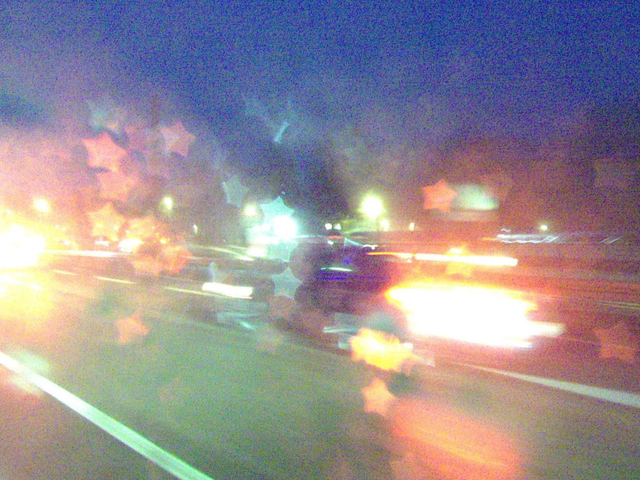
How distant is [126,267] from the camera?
2585 centimetres

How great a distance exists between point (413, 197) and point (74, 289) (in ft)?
66.7

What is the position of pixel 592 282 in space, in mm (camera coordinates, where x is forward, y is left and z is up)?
(7472, -4524, -680)

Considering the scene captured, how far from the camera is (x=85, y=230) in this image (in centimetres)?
6677

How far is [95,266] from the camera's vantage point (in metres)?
27.9

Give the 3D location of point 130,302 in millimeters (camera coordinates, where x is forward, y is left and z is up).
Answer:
(10856, 4693, -1501)

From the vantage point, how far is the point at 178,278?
19.5 meters

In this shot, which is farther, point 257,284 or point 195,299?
point 195,299

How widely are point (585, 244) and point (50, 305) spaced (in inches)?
1612

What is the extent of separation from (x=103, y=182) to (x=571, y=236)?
189 ft

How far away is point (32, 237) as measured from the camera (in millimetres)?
21838

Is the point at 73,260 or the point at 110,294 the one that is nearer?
the point at 110,294

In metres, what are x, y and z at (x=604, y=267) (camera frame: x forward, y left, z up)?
(37.86, -23.96, -2.26)

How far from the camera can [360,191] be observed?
34.1 metres

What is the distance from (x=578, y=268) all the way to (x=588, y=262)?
1.28 metres

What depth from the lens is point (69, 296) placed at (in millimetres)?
11972

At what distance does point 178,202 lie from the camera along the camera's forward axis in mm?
49382

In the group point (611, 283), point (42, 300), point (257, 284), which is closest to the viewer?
point (257, 284)

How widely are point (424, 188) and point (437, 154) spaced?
238 cm

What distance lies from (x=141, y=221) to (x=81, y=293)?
49450mm

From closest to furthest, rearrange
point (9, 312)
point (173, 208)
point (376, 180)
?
point (9, 312) → point (376, 180) → point (173, 208)

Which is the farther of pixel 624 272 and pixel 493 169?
pixel 624 272

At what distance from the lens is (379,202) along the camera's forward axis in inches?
1875
